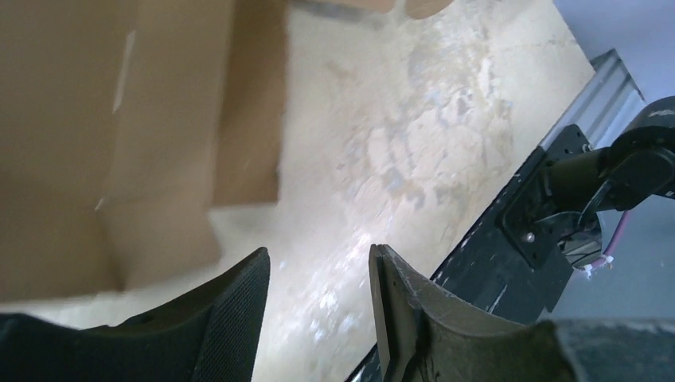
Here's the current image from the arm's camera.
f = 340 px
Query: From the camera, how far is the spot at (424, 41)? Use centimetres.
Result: 35.5 cm
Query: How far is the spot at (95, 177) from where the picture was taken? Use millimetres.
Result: 209 mm
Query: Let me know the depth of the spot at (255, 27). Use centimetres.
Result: 27.1 cm
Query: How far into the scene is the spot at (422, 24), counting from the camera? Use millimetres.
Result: 359 mm
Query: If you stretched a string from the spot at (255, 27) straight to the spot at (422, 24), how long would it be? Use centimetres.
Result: 18.3 cm
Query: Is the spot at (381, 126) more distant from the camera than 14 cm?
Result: yes
